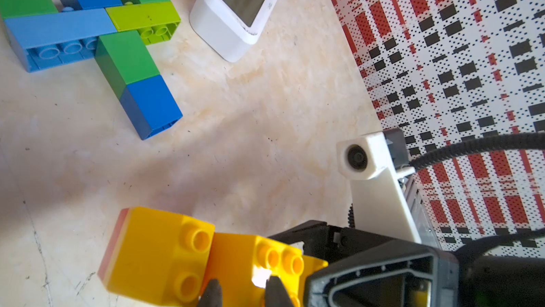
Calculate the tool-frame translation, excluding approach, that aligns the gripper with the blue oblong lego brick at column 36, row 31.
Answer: 13.7 centimeters to the left, then 9.0 centimeters up
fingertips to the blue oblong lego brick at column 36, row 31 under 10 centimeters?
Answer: No
